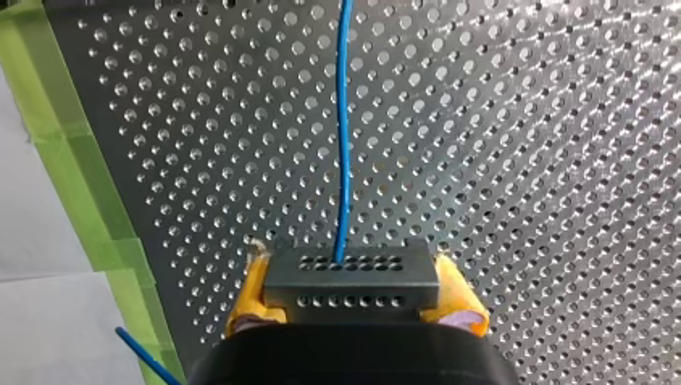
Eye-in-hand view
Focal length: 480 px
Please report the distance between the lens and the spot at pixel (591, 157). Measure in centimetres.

about 37.7 cm

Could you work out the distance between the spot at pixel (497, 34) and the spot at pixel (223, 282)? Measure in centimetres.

about 29.9 cm

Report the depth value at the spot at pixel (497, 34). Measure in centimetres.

about 35.0 cm

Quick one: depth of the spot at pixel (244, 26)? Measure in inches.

about 14.0 in

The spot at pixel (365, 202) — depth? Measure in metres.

about 0.397 m

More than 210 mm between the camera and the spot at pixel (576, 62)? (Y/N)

Y

